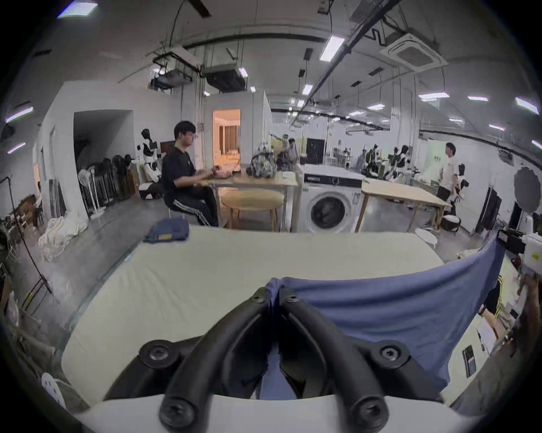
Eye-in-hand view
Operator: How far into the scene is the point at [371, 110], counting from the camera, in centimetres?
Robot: 565.7
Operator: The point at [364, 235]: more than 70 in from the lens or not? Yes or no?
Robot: No
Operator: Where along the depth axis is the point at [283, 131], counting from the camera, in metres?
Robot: 7.213
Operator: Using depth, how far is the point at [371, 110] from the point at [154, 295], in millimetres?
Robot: 9239
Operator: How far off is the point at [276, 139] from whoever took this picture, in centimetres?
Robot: 679.6
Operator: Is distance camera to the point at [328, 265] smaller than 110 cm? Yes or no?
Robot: Yes
